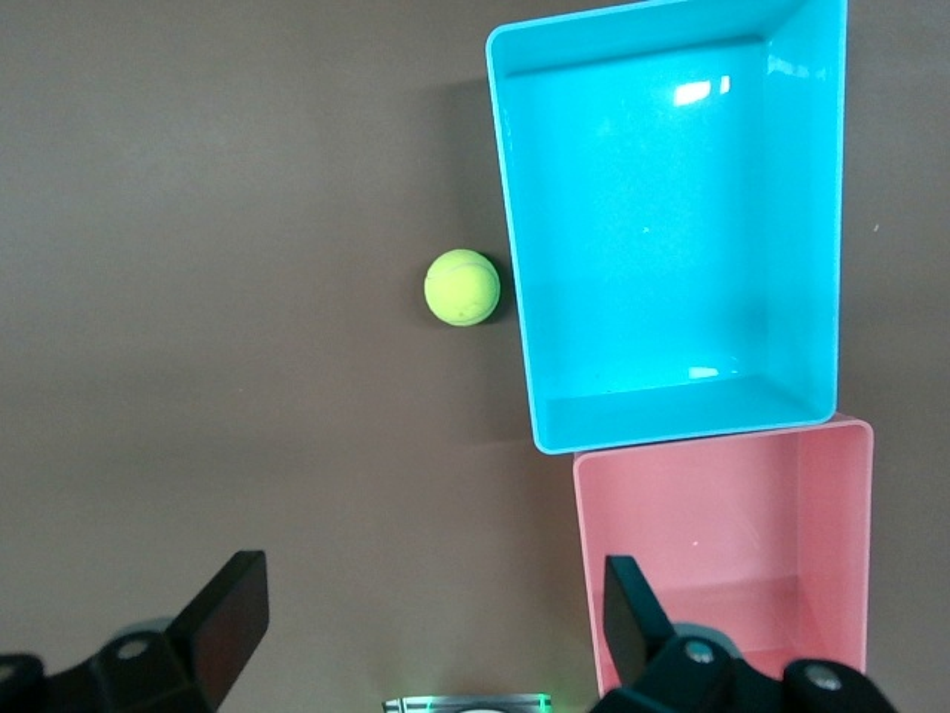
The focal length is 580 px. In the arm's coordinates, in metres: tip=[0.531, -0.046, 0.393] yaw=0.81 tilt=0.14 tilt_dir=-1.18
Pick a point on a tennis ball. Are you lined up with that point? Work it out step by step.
Tennis ball: at (463, 285)
Spot straight below the gripper: (486, 322)
Error right in the picture ≈ -0.017 m
Error up in the picture ≈ 0.040 m
Picture right, in the arm's axes = (cos(yaw), sin(yaw)) = (cos(0.81), sin(0.81)) = (0.689, 0.724)
Picture up, in the arm's axes = (-sin(yaw), cos(yaw)) = (-0.724, 0.689)
Move = error right × picture right + error up × picture up = -0.017 × (0.689, 0.724) + 0.040 × (-0.724, 0.689) = (-0.041, 0.015) m
New position = tip + move = (0.531, -0.046) + (-0.041, 0.015) = (0.490, -0.031) m
Length of the move = √((-0.041)² + 0.015²) = 0.044 m
Lined up (within 0.02 m)? 0.044 ≥ 0.02, so no
